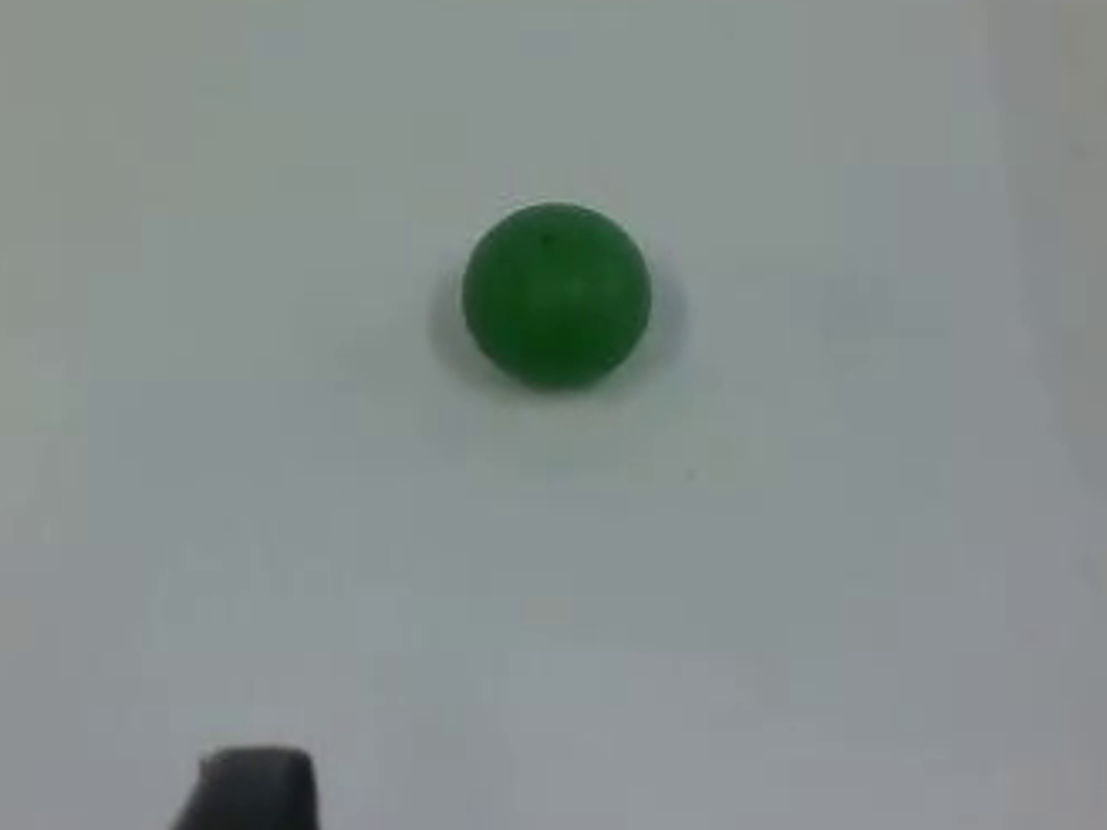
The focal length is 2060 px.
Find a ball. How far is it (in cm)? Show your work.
Position in the image: (558, 298)
Endpoints: (460, 296), (653, 296)
Size in the image = 653 − 460 = 193 px
Actual size ≈ 4.5 cm
Depth = focal length × actual size ÷ size in the image = 2060 × 4.5 ÷ 193 = 48.0 cm
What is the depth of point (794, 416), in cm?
48.4
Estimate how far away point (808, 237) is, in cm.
52.0
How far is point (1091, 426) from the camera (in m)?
0.478
